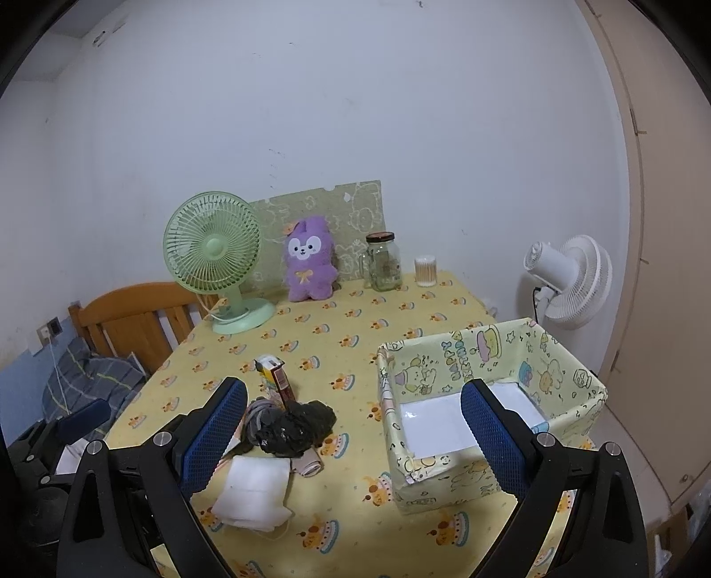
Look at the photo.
Give your best guess for how wide the purple plush bunny is. 0.120 m.
What's the camera's distance to the white floor fan at column 573, row 274? 0.573 m.
Which is nearer in depth, the yellow cartoon box or the green desk fan at column 213, row 235? The yellow cartoon box.
Tell me the distance between the camera and the purple plush bunny. 0.678 m.
What's the spatial distance between the green desk fan at column 213, row 235 and the white cloth at column 250, row 500? 0.457 m.
